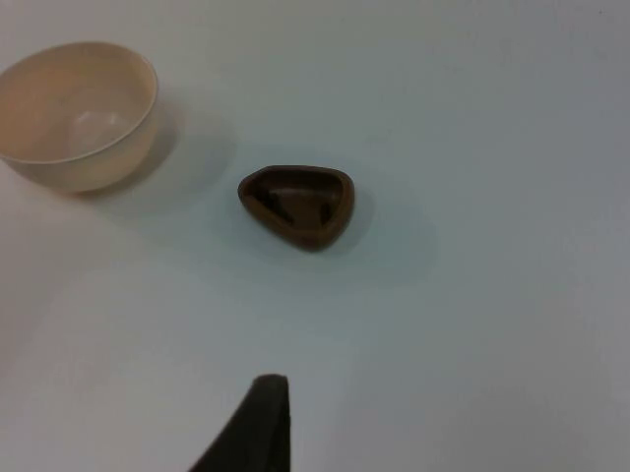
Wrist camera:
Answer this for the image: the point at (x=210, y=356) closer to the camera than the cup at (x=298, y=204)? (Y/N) Y
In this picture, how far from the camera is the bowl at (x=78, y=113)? 55.0 cm
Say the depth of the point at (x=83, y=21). 65.9 cm
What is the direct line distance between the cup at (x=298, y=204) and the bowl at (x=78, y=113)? 22.8 cm
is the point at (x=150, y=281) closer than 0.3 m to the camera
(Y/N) N
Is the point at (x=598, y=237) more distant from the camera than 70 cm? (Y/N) N
